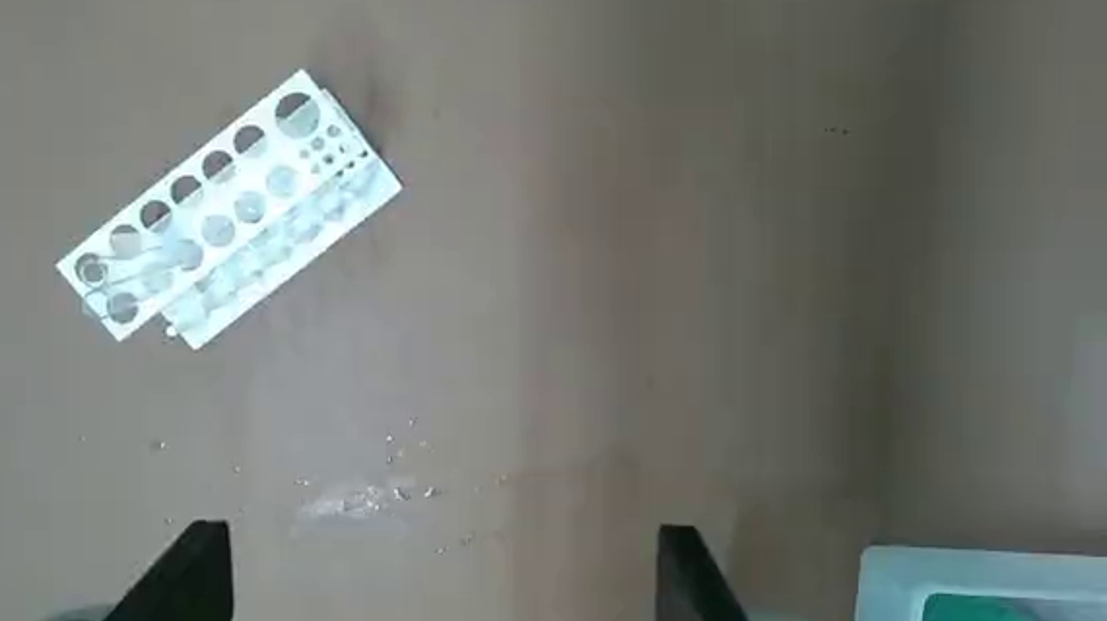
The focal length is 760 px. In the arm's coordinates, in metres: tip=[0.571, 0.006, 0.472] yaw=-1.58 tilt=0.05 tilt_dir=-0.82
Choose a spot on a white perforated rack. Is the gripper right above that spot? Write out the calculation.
White perforated rack: pixel (288, 177)
Where the gripper would land: (469, 301)
Offset right in the image ≈ -0.122 m
Offset up in the image ≈ 0.097 m
Image right, in the arm's axes = (cos(yaw), sin(yaw)) = (cos(-1.58), sin(-1.58)) = (-0.009, -1.000)
Image up, in the arm's axes = (-sin(yaw), cos(yaw)) = (1.000, -0.009)
Move = offset right × image right + offset up × image up = -0.122 × (-0.009, -1.000) + 0.097 × (1.000, -0.009) = (0.098, 0.121) m
Goal = tip + move = (0.571, 0.006) + (0.098, 0.121) = (0.669, 0.127) m
Length of the move = √(0.098² + 0.121²) = 0.156 m
Lined up (within 0.02 m)? 0.156 ≥ 0.02, so no
